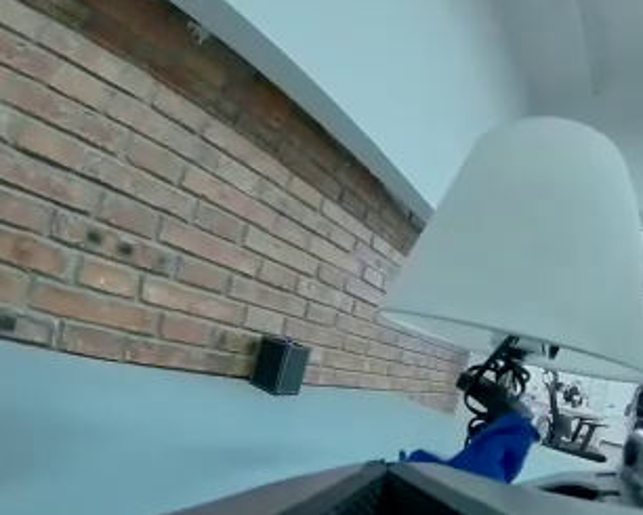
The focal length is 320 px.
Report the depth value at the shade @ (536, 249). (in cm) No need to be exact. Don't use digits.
Fifteen centimetres.
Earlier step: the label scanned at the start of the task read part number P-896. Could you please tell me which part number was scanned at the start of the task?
The part number scanned was P-896.
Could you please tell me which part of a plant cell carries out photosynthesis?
The chloroplast
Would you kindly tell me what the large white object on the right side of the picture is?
A lampshade
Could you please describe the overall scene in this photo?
The tilted view shows an indoor space with a brick wall section set between pale painted surfaces. A large white lampshade is on the right, with dark cables and something bright blue beneath it. A small dark box-shaped object sits near the bricks, and parts of the gripper show along the bottom edge.
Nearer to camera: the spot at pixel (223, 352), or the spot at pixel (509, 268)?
The spot at pixel (509, 268).
